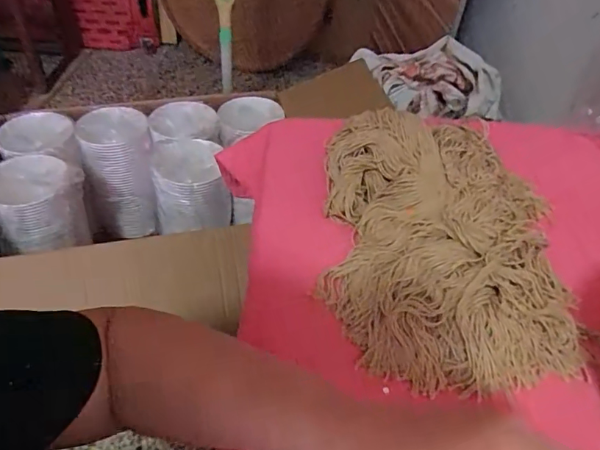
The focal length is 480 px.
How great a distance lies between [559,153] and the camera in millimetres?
627

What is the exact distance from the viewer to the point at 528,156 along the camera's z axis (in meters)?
0.638

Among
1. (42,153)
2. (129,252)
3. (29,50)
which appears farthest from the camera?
(29,50)

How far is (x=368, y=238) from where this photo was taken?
0.472m

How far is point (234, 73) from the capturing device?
1.992 m

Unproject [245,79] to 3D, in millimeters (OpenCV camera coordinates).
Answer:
(-225, -602, 1988)

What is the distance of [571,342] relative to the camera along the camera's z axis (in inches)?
16.28

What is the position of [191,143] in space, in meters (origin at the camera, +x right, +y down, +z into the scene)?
(-0.233, -0.176, 1.025)

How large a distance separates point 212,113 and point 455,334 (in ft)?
2.890

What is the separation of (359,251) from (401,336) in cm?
10.1

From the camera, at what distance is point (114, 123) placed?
1.065 metres

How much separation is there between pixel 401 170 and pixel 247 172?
0.248m

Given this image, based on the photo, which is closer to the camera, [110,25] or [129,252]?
[129,252]

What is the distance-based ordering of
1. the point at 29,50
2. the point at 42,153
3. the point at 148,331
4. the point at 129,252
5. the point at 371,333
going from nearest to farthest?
the point at 148,331 < the point at 371,333 < the point at 129,252 < the point at 42,153 < the point at 29,50

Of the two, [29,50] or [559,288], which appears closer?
[559,288]

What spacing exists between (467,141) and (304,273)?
22.4 centimetres

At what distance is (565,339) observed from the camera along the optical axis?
412mm

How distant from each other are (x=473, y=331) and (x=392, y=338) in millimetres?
64

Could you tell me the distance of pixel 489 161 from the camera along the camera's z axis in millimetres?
504

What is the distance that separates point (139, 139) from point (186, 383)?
0.857 metres

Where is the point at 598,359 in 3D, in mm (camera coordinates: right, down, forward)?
(256, 116, 418)

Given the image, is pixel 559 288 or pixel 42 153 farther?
pixel 42 153

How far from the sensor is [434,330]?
0.396m
